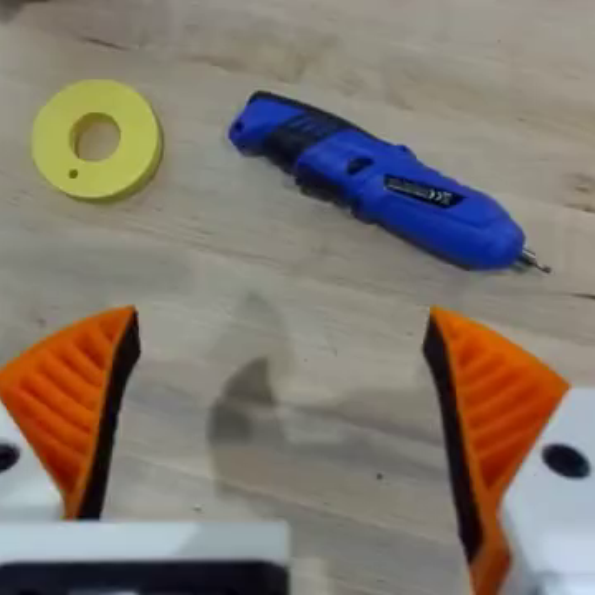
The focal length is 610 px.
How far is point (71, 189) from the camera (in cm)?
42.0
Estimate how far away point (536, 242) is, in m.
0.42
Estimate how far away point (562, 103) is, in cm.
43.5
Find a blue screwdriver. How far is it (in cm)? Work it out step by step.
Location: (362, 172)
Opposite edges: (240, 116), (535, 254)
Size in the image = √((535 - 240)² + (254 - 116)²) = 326 px
Real size ≈ 22.3 cm
Depth = focal length · real size / size in the image = 610 · 22.3 / 326 = 41.7 cm
